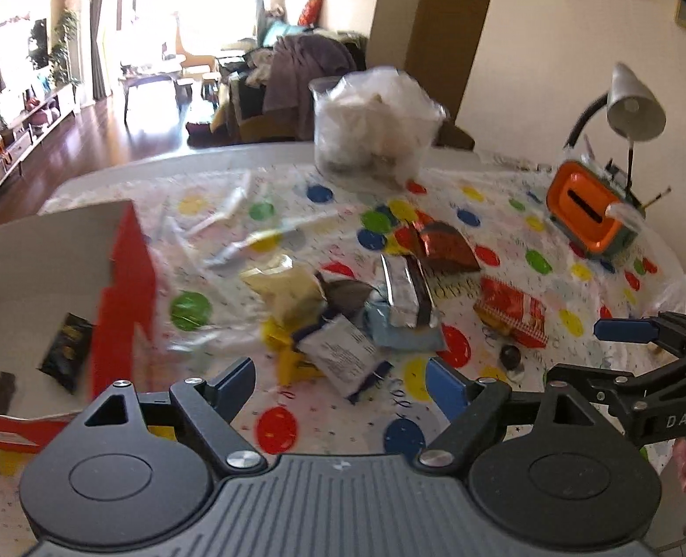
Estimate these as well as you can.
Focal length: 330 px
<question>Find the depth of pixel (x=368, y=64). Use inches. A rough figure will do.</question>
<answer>72 in, roughly.</answer>
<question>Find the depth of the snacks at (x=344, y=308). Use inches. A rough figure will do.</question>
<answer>13 in, roughly.</answer>
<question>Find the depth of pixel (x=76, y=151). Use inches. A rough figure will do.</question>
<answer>82 in, roughly.</answer>
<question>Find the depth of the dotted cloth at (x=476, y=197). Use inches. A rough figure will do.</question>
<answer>23 in, roughly.</answer>
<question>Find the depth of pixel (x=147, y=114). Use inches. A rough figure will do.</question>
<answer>106 in, roughly.</answer>
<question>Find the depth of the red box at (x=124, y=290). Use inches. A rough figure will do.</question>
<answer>9 in, roughly.</answer>
